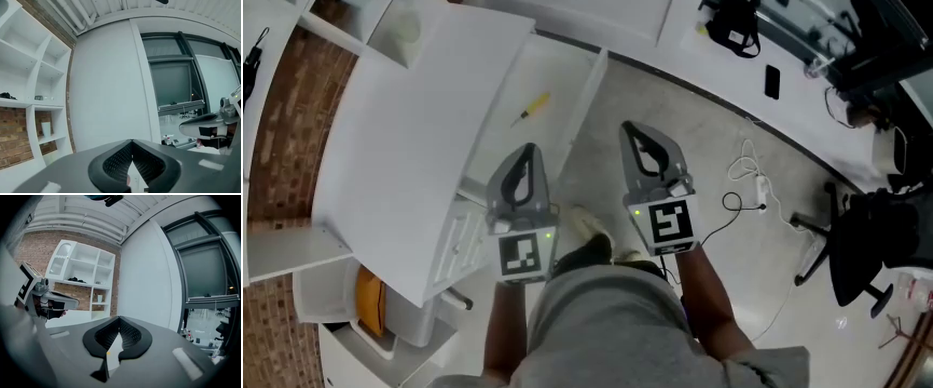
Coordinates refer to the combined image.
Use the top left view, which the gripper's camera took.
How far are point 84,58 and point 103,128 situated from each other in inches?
42.73

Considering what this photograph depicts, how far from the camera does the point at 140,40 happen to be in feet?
3.04

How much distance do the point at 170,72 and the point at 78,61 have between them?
1527mm

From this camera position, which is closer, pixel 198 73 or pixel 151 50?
pixel 198 73

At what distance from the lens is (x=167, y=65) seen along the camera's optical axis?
107.8 centimetres

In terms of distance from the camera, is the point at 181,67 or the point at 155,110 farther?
the point at 181,67

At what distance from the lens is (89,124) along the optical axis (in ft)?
3.01

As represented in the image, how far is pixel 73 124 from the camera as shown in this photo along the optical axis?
990 mm

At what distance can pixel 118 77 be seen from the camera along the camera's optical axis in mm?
910

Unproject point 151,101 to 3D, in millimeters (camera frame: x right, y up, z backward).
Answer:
(329, -48, -750)

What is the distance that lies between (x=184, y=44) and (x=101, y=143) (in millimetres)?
2214

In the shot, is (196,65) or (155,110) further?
(196,65)

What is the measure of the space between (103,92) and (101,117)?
0.30 meters

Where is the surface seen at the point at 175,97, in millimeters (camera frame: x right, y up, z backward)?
(963, -7, -1135)

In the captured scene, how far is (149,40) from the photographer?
131.7 cm

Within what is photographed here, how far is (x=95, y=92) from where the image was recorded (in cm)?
96.0

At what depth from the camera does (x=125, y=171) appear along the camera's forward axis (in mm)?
77
